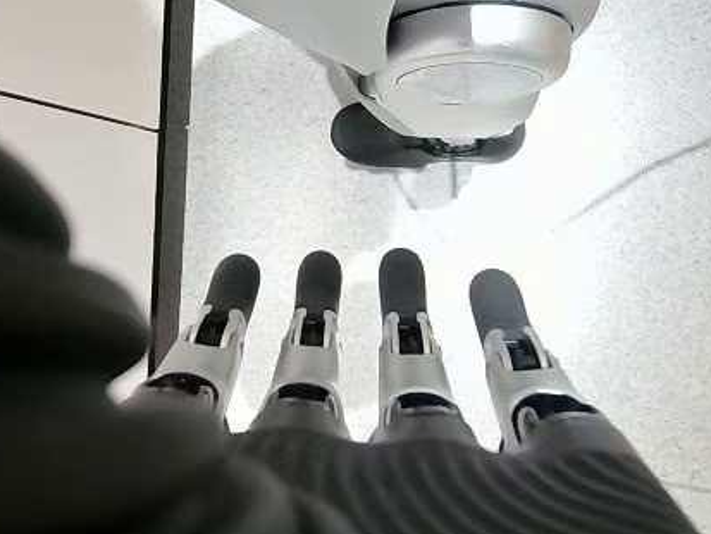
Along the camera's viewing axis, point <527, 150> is 0.495 metres out.
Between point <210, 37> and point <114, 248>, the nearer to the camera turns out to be point <114, 248>.
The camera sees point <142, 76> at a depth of 0.440 metres.
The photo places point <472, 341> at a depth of 0.517 metres.
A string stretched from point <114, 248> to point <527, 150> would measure 0.383 metres.
